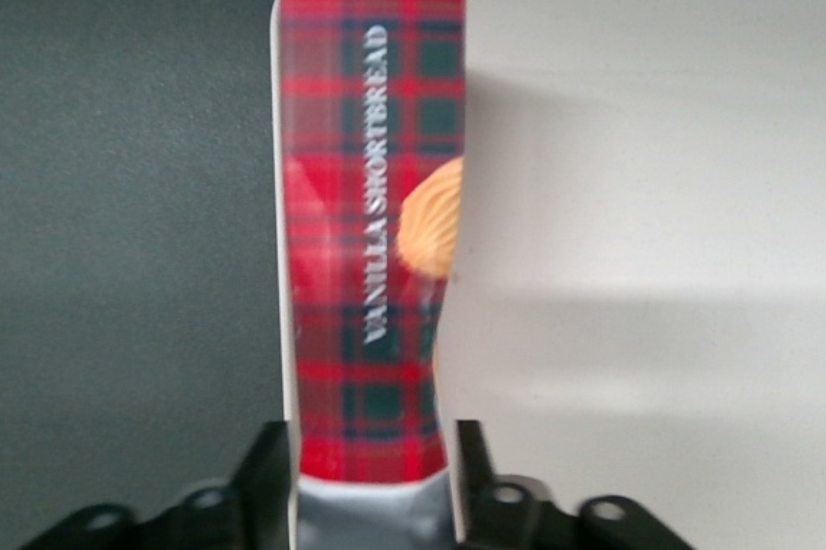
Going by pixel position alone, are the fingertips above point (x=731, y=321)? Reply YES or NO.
NO.

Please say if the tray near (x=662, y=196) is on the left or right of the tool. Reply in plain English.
To line up with the tray near (x=662, y=196), the gripper must shift right.

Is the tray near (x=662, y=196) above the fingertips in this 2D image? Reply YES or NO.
YES.

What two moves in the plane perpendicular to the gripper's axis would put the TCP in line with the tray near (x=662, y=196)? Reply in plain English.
The sideways and vertical offset from the gripper's axis to the tray near (x=662, y=196) is 11.6 cm to the right and 6.8 cm up.

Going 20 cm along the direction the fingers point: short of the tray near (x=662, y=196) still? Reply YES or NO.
NO

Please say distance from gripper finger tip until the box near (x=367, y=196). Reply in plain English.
The box near (x=367, y=196) sits 8.5 cm from the gripper's fingertips.

